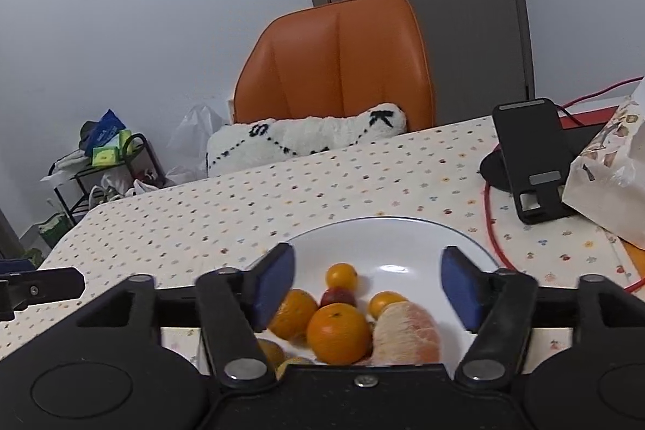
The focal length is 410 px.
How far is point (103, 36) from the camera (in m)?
1.619
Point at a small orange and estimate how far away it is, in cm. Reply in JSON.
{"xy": [385, 298], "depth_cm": 26.1}
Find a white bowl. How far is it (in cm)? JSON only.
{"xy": [395, 253], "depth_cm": 30.9}
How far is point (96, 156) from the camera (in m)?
1.654
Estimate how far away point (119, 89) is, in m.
1.744
